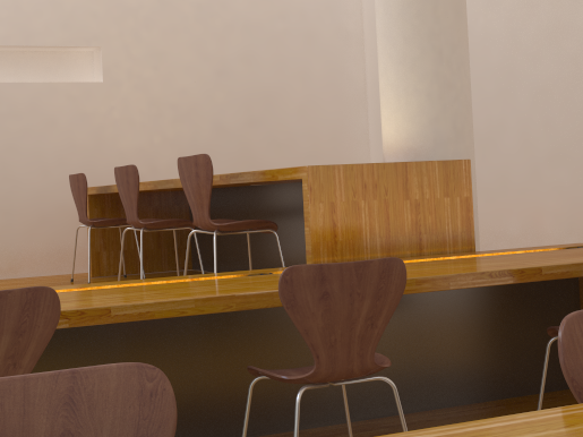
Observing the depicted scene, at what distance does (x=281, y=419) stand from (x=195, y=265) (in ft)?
10.8

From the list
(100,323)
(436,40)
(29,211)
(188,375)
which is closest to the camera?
(100,323)

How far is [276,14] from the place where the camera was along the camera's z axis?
787 centimetres

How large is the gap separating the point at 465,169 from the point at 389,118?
68 centimetres

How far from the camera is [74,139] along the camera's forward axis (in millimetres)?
7128

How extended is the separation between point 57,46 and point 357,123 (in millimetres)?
2520

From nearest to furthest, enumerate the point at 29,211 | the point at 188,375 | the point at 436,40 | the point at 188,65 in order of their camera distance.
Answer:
the point at 188,375, the point at 436,40, the point at 29,211, the point at 188,65

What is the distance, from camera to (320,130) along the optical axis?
804 cm

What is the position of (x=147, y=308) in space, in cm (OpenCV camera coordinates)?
(-40, 25, 275)

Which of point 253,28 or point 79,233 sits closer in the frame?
point 79,233

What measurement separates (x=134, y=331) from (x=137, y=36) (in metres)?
4.28

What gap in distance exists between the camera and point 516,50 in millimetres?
6595

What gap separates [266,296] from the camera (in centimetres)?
291

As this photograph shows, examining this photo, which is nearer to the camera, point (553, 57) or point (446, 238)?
point (446, 238)

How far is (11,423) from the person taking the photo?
112 cm

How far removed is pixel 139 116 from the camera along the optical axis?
7356 mm

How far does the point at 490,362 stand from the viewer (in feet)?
13.7

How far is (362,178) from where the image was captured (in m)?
3.97

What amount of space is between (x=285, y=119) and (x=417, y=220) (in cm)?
394

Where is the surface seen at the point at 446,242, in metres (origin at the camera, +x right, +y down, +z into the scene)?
(0.62, 0.10, 4.15)

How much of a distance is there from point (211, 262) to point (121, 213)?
2.30ft

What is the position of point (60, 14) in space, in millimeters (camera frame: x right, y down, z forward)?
(-1662, -1473, 7078)
